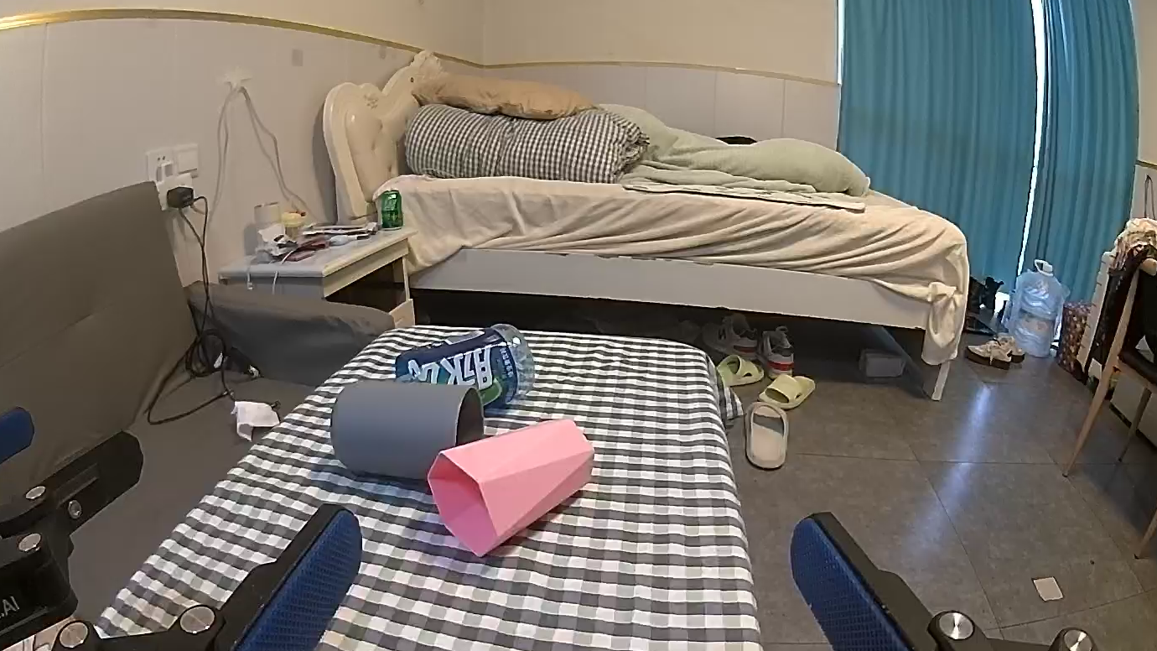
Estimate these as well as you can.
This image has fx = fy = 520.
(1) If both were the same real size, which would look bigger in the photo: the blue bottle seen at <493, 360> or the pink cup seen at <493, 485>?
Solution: the pink cup
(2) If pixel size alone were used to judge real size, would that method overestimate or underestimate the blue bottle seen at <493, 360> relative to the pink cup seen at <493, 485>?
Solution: underestimate
